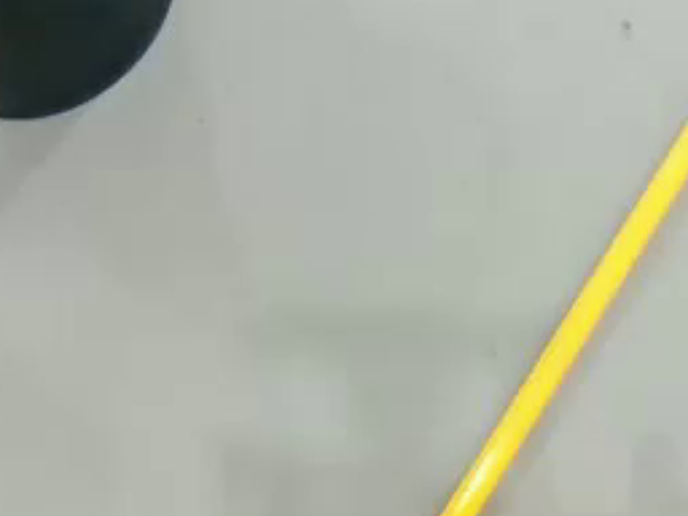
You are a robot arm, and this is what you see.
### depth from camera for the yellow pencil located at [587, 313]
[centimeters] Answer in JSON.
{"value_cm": 24.2}

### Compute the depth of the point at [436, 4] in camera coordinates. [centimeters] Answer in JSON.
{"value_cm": 25.9}

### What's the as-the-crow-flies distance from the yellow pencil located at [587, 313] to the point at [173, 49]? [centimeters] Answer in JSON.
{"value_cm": 13.1}

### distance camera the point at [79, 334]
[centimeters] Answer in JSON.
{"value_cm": 25.0}

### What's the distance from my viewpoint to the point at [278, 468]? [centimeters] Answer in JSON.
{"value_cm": 24.3}

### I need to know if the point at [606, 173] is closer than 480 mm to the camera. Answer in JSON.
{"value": true}

